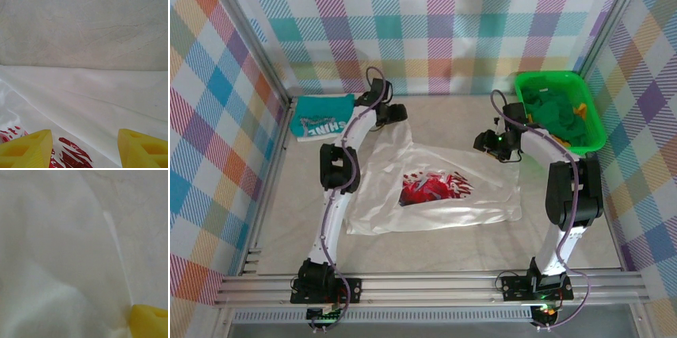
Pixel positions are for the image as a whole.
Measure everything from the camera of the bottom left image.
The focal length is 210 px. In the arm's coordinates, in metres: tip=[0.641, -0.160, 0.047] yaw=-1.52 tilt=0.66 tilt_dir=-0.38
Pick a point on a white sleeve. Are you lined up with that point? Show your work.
White sleeve: at (44, 243)
Where the gripper would land, going straight down: (58, 315)
Gap right in the picture ≈ -0.006 m
Gap up in the picture ≈ 0.032 m
Picture right, in the arm's axes = (cos(yaw), sin(yaw)) = (cos(-1.52), sin(-1.52)) = (0.051, -0.999)
Picture up, in the arm's axes = (-sin(yaw), cos(yaw)) = (0.999, 0.051)
Move = gap right × picture right + gap up × picture up = -0.006 × (0.051, -0.999) + 0.032 × (0.999, 0.051) = (0.032, 0.008) m
Goal = tip + move = (0.641, -0.160) + (0.032, 0.008) = (0.673, -0.152) m
Length of the move = √(0.032² + 0.008²) = 0.033 m
Lined up (within 0.02 m)? 0.033 ≥ 0.02, so no
